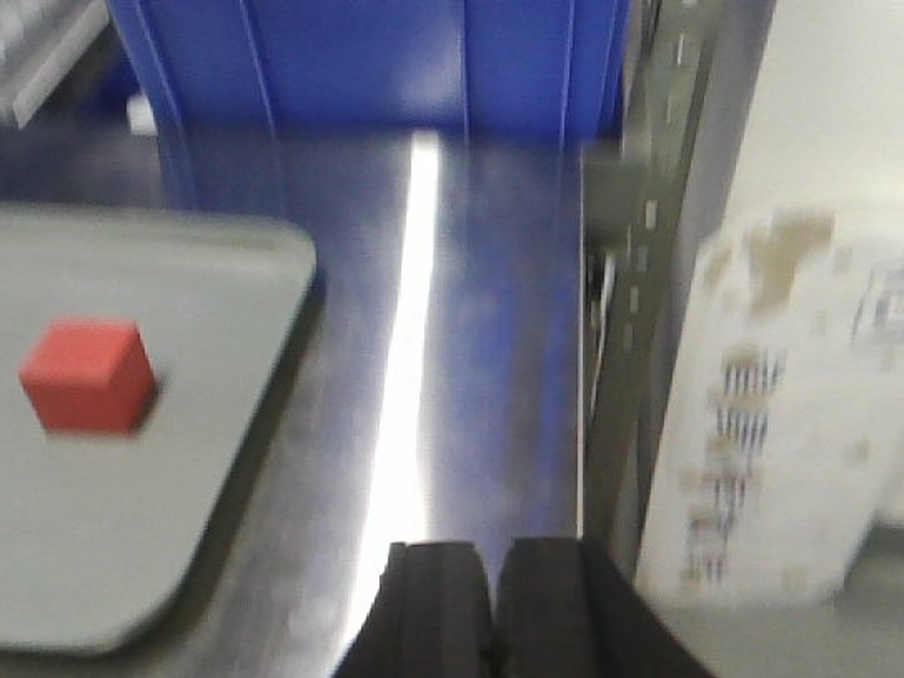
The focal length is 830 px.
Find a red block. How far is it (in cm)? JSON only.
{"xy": [87, 378], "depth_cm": 33.2}
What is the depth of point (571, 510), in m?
0.331
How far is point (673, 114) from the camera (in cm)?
67.3
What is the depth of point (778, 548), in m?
1.186
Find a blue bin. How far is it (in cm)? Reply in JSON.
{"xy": [501, 67], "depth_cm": 53.9}
